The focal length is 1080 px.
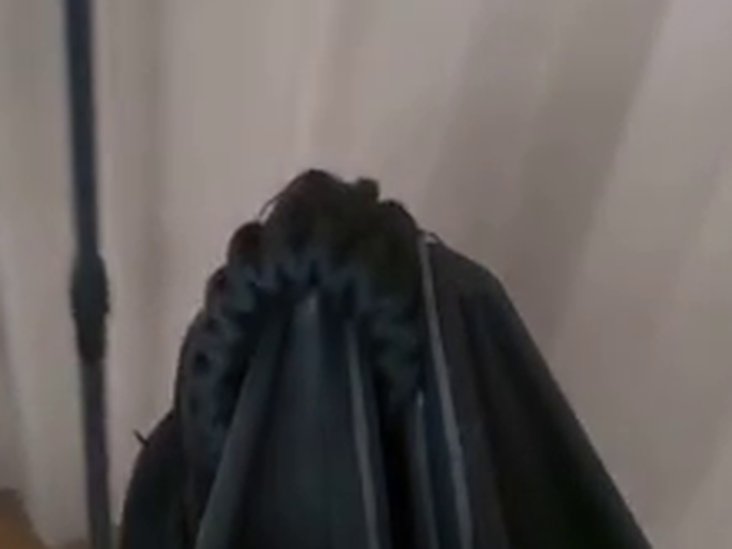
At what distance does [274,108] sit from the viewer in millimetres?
971

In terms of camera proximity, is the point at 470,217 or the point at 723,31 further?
the point at 470,217

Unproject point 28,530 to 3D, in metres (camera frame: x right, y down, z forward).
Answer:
(-0.504, 0.383, 1.578)

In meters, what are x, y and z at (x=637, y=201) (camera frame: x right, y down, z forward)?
(0.225, -0.060, 0.925)

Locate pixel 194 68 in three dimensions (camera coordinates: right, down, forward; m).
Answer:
(-0.148, -0.176, 0.936)

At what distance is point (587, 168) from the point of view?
916 millimetres

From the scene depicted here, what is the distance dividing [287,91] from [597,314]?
0.349 meters

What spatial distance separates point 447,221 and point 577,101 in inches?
6.64

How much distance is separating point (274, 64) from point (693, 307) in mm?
427

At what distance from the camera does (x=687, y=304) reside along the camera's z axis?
3.219ft

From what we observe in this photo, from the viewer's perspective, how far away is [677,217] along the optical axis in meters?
0.924

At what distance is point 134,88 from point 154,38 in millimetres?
61

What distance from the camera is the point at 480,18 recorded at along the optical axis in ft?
2.798

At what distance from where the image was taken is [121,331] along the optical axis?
3.931ft

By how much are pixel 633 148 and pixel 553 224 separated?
108 millimetres

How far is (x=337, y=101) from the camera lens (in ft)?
3.133

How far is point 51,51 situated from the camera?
99.9 cm

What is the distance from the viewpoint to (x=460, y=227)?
0.992 metres

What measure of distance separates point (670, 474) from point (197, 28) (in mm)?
651
